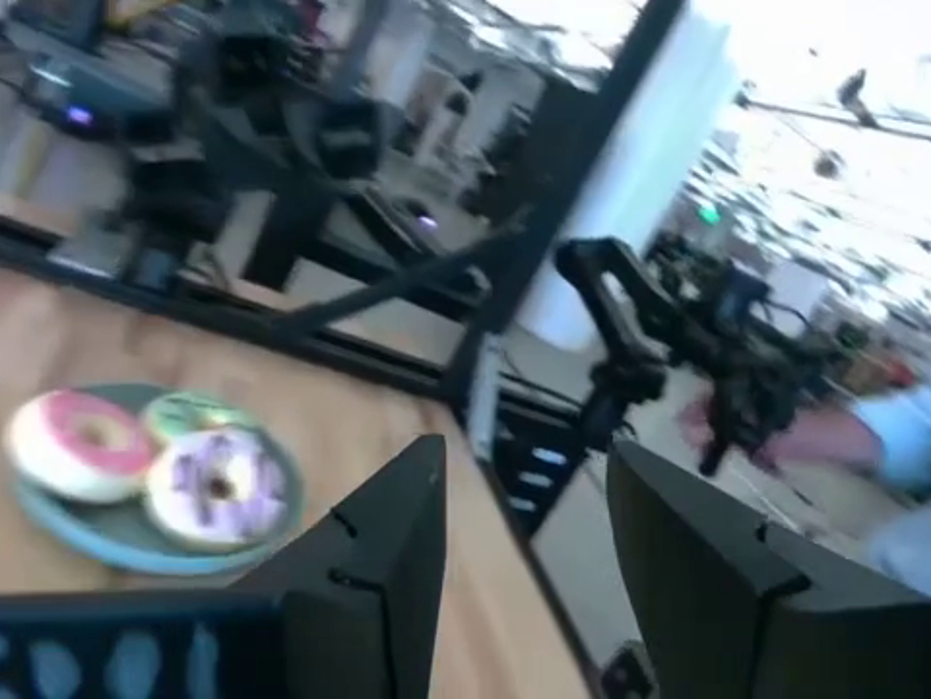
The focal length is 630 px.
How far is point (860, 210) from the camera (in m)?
3.660
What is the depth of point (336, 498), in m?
0.479
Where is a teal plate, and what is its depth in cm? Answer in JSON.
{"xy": [109, 532], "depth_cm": 33.9}
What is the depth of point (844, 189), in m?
3.684
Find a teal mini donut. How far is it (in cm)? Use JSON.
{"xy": [183, 414], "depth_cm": 40.8}
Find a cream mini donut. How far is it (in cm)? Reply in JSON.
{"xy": [74, 437], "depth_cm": 33.9}
